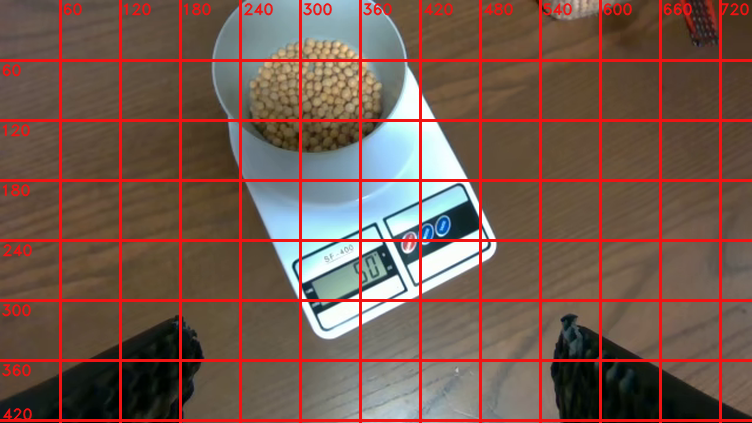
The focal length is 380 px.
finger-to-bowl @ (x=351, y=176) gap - 0.184m.
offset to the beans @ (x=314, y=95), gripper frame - Left by 0.045m, up by 0.027m, forward by 0.208m.
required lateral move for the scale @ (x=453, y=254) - Right.
